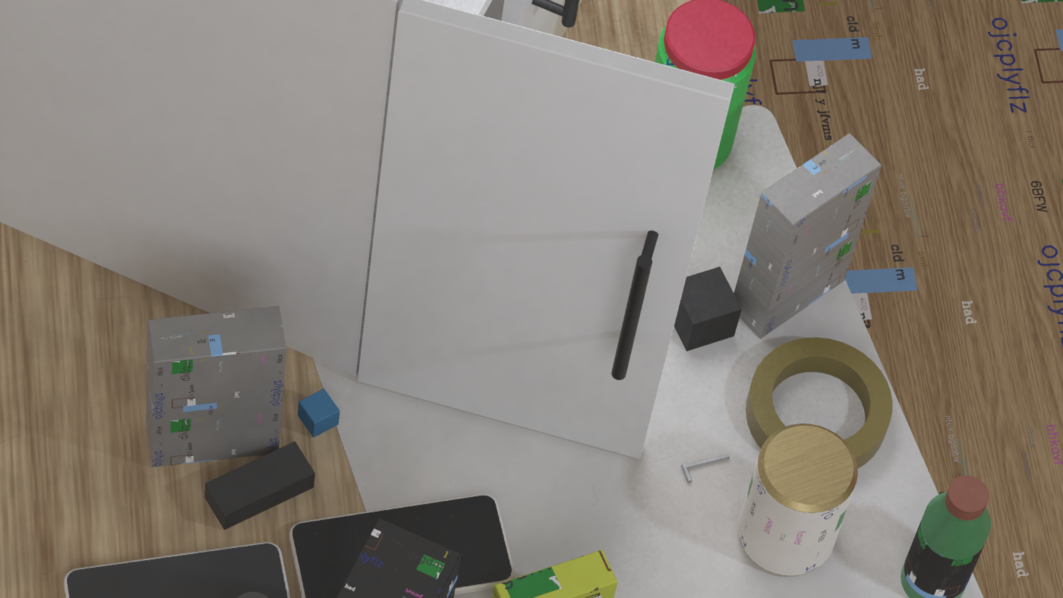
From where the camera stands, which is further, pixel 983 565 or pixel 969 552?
pixel 983 565

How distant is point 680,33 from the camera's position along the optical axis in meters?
2.823

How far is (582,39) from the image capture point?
9.819ft

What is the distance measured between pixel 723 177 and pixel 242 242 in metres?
0.430

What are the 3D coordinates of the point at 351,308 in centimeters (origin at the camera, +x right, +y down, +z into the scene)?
(-13.3, 0.7, 272.9)

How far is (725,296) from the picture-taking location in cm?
282.8

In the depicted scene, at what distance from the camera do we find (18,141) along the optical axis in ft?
8.987

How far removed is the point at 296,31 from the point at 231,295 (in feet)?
1.225

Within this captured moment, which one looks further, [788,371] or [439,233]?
[788,371]

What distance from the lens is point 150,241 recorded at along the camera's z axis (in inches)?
109.27

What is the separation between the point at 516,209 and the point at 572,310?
0.122m

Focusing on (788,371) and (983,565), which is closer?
(788,371)

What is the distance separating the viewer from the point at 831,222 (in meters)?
2.772

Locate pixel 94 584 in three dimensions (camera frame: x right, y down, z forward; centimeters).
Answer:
(-32.0, 20.9, 268.7)

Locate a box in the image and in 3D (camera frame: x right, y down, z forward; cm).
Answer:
(214, 385), at (-23.0, 6.3, 266.2)

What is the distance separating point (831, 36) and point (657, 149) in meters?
1.770

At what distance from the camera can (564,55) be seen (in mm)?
2385

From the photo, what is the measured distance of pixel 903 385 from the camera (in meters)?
3.953
